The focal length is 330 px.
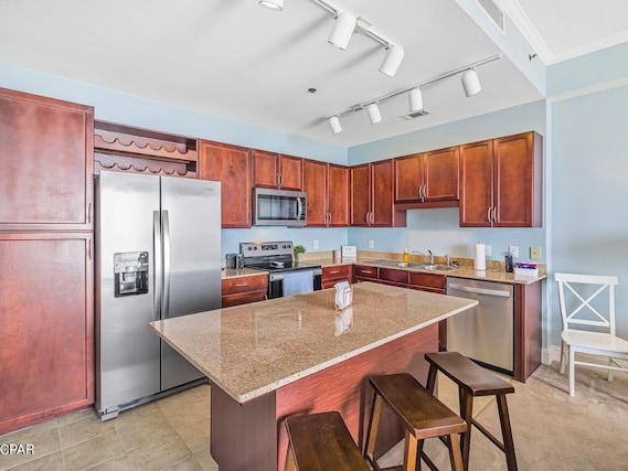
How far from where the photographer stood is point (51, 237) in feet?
7.34

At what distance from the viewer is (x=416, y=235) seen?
14.2ft

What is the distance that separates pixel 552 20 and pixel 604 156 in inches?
52.1

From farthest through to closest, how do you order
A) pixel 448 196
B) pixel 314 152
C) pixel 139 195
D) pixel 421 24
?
pixel 314 152, pixel 448 196, pixel 139 195, pixel 421 24

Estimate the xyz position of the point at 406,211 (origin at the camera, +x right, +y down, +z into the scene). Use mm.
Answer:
(1244, -327, 4403)

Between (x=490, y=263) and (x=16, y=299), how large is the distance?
13.9ft

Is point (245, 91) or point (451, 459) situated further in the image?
point (245, 91)

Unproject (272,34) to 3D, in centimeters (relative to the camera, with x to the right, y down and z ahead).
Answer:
(-28, -132, 213)

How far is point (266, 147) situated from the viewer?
13.6 feet

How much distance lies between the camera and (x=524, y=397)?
2635 millimetres

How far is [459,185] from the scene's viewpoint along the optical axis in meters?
3.58

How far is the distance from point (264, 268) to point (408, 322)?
221 cm

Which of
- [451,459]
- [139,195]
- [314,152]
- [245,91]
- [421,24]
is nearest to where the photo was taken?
[451,459]

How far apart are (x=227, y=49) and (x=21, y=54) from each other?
1.52 metres

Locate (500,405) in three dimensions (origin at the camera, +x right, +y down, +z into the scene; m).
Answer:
(0.92, 0.84, 1.63)

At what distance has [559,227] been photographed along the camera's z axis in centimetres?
327

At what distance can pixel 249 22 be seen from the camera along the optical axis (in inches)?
79.2

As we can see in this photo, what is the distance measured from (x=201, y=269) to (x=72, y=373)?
1145 millimetres

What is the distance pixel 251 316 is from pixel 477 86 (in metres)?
2.32

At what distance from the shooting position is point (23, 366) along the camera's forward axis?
2151mm

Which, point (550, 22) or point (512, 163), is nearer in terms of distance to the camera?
point (550, 22)

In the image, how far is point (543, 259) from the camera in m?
3.31

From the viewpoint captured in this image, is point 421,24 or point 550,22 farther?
point 550,22
